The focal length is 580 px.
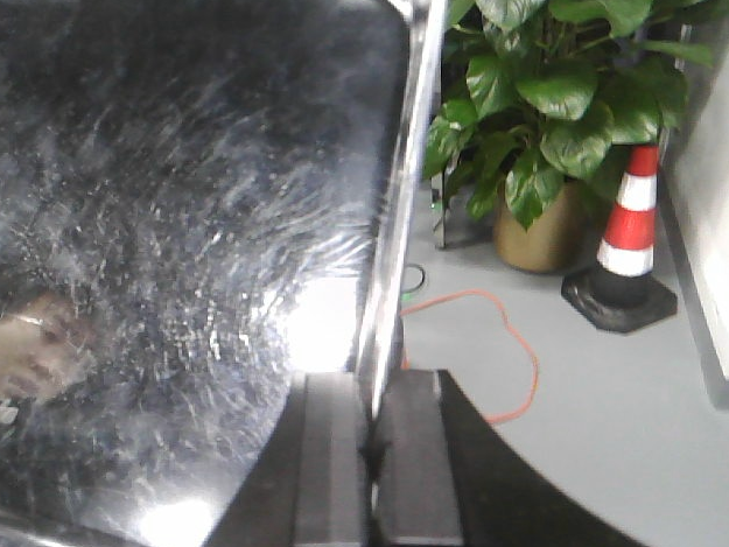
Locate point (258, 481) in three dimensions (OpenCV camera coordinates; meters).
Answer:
(-0.016, 0.032, 0.090)

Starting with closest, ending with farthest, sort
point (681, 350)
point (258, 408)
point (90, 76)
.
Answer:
1. point (258, 408)
2. point (90, 76)
3. point (681, 350)

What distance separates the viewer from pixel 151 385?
0.18 metres

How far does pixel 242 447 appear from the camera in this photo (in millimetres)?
175

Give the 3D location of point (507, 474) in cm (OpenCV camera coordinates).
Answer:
(2.1, 3.0, 8.7)

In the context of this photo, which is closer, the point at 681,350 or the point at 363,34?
the point at 363,34

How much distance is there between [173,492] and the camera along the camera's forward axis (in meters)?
0.18

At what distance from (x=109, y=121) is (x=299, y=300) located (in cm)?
9.5

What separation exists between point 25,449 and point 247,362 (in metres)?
0.09

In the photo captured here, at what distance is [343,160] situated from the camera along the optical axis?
179 mm

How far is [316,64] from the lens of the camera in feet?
0.61

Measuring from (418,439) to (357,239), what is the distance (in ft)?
0.28

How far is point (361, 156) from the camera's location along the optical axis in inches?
7.07

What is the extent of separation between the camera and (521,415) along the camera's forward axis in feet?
4.40

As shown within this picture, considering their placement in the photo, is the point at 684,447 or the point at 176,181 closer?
the point at 176,181

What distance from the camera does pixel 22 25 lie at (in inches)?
8.82

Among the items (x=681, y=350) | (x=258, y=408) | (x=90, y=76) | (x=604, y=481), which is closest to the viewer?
(x=258, y=408)

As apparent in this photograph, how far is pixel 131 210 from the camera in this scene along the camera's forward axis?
190 mm

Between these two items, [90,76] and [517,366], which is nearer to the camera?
[90,76]

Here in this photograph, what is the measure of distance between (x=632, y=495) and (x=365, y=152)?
1322 mm

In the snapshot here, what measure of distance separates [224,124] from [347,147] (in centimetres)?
4.0

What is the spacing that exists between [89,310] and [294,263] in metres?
0.07

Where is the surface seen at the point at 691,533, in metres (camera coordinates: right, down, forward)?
(0.673, 0.537, 1.213)
